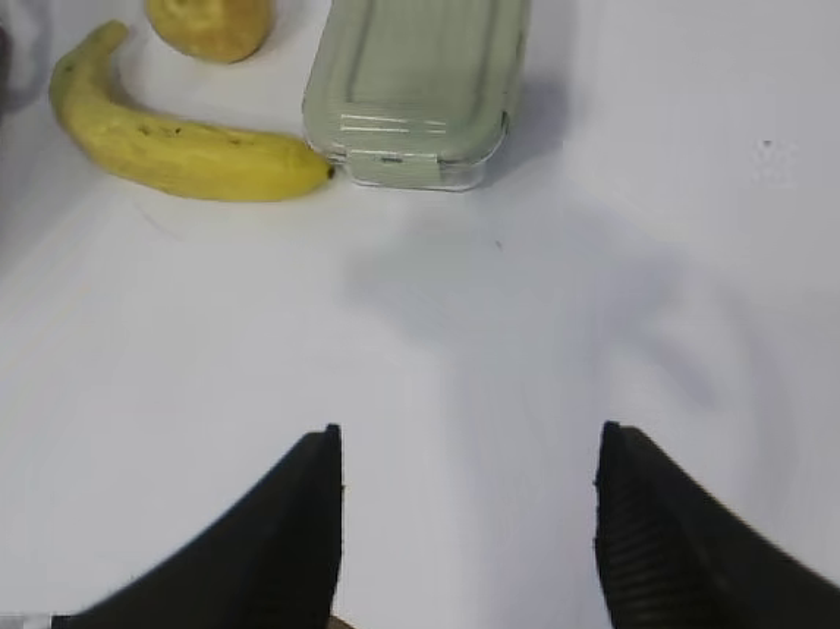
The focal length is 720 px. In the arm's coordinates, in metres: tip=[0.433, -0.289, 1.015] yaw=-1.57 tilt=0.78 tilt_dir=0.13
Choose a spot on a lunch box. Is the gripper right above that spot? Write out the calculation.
Lunch box: pixel (420, 82)
Where the gripper would land: (515, 541)
Offset right in the image ≈ -0.038 m
Offset up in the image ≈ 0.213 m
Image right, in the arm's axes = (cos(yaw), sin(yaw)) = (cos(-1.57), sin(-1.57)) = (0.001, -1.000)
Image up, in the arm's axes = (-sin(yaw), cos(yaw)) = (1.000, 0.001)
Move = offset right × image right + offset up × image up = -0.038 × (0.001, -1.000) + 0.213 × (1.000, 0.001) = (0.213, 0.038) m
Target = tip + move = (0.433, -0.289) + (0.213, 0.038) = (0.646, -0.251) m
Length of the move = √(0.213² + 0.038²) = 0.216 m
Lined up (within 0.02 m)? 0.216 ≥ 0.02, so no
